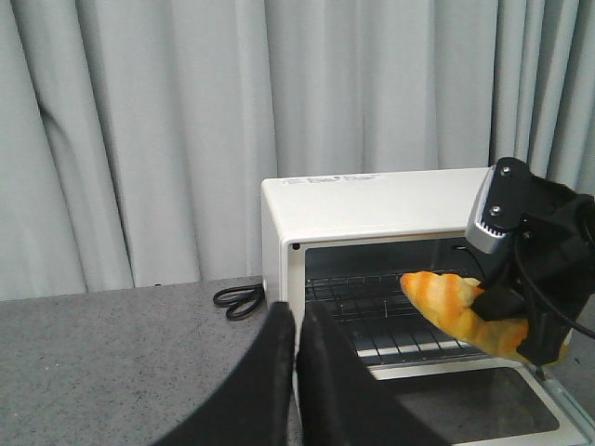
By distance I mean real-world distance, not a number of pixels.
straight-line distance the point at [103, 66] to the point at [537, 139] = 0.719 meters
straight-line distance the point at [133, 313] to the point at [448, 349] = 0.444 meters
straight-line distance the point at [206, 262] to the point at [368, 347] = 0.348 meters
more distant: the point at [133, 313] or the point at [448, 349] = the point at [133, 313]
